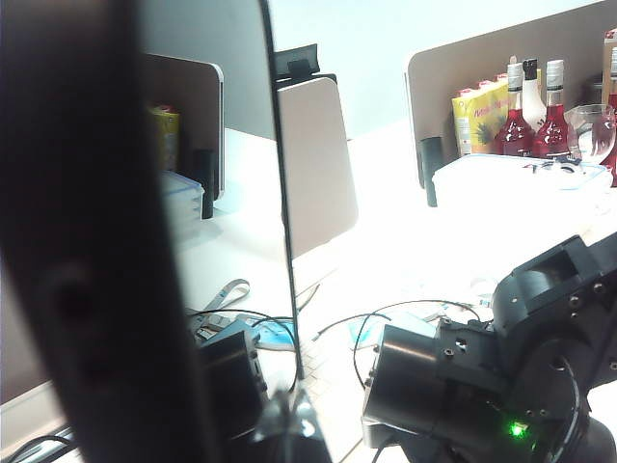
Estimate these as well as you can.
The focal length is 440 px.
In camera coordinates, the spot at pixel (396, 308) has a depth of 0.72 m.
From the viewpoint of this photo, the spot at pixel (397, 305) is 0.72 m away.
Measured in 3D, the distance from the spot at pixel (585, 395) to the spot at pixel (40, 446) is 0.66 m.
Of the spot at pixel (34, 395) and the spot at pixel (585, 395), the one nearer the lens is the spot at pixel (585, 395).
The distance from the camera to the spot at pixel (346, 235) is 1.02 m.
